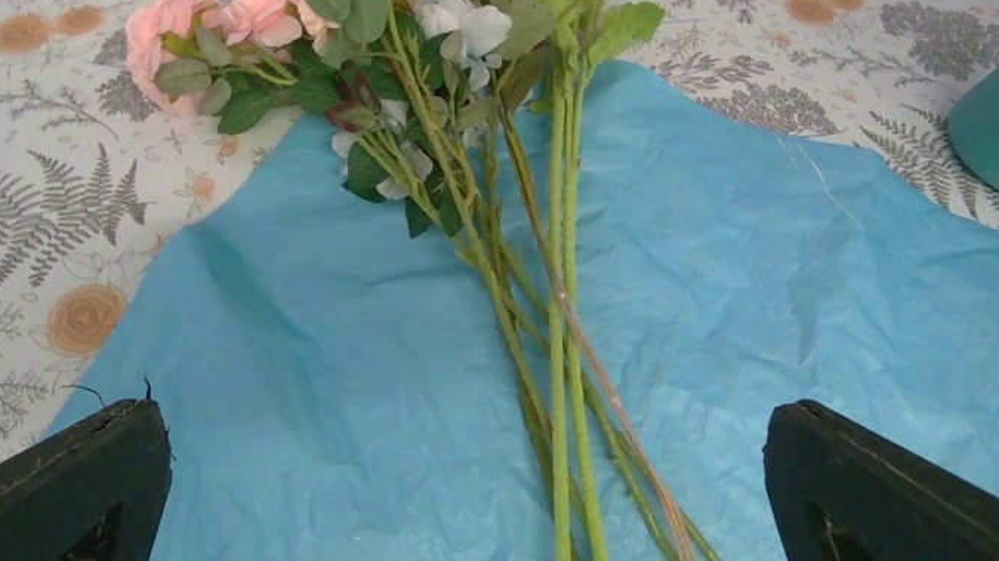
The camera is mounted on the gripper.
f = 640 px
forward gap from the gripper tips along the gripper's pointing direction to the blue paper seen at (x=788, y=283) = 10.2 inches
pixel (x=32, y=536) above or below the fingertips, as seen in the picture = below
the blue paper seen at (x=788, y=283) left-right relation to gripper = right
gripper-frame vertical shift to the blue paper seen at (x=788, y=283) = down: 5.3 inches
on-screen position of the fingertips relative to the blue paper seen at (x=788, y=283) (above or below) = below
